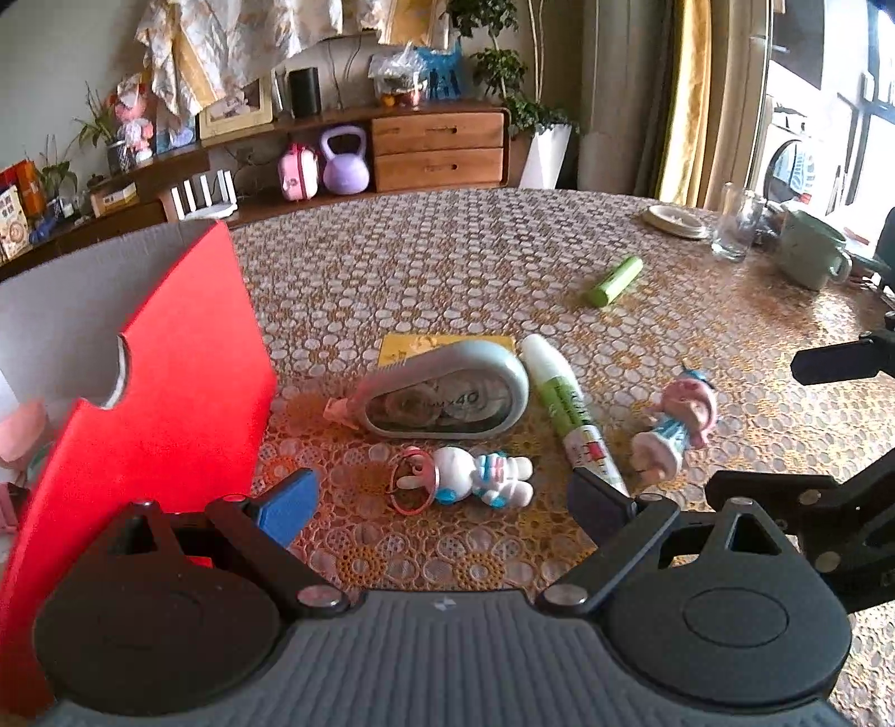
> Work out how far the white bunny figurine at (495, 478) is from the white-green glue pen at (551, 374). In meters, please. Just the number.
0.073
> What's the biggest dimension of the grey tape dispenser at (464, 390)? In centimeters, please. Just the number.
7.9
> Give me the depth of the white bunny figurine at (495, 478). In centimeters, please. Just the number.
17.2
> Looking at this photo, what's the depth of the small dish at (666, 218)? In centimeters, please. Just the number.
42.1
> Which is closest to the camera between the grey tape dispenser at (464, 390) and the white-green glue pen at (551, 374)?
grey tape dispenser
